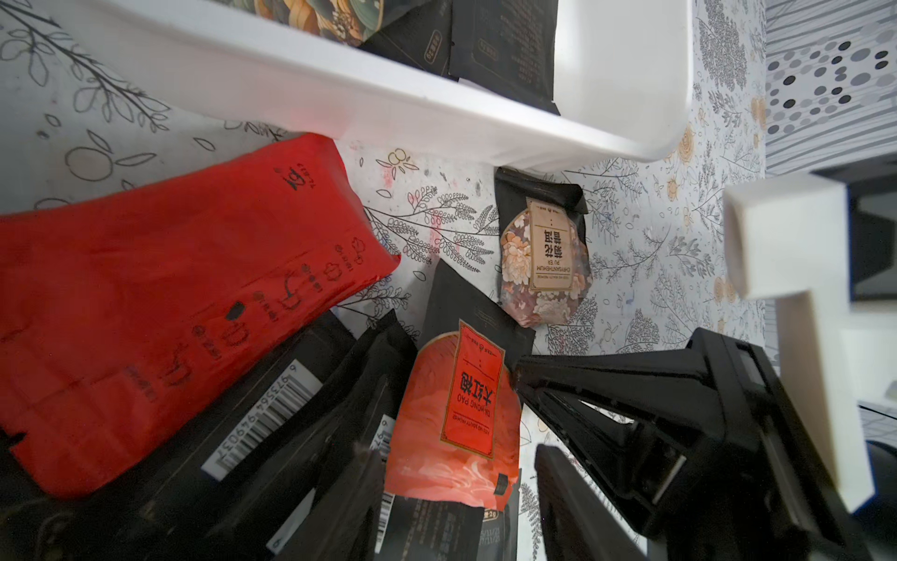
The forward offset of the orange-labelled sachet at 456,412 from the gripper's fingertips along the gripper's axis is 3.2 cm.
